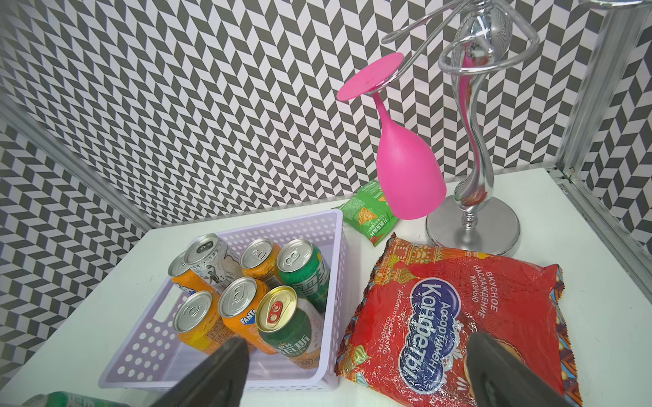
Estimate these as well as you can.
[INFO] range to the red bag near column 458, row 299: 28 centimetres
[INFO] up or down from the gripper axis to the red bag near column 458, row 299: down
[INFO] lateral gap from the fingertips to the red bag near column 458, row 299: 14 centimetres to the right
